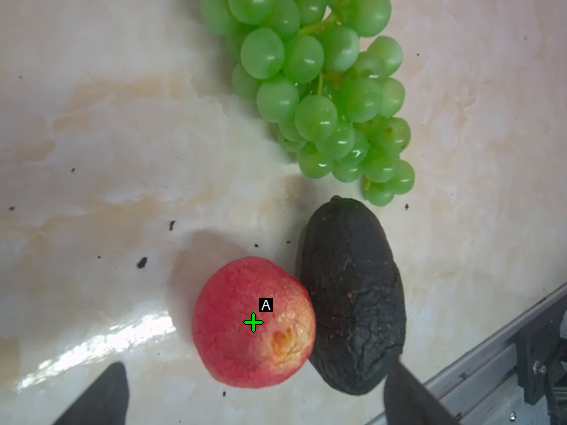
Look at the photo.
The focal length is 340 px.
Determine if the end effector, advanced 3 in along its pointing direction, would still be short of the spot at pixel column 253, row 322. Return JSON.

{"answer": false}

